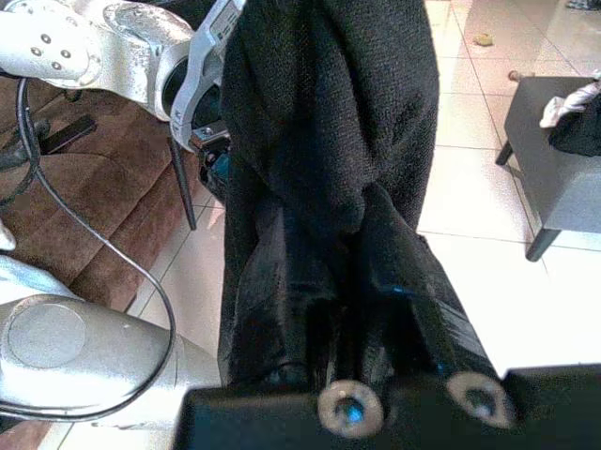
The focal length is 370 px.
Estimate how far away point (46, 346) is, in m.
0.261
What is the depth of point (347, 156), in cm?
6.6
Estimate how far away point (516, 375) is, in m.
0.060
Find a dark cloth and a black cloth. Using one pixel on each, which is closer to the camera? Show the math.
Dark cloth: pixel (577, 133), depth: about 83.2 cm
Black cloth: pixel (331, 93), depth: about 6.3 cm
Compare the depths: 6.3 < 83.2
Answer: black cloth
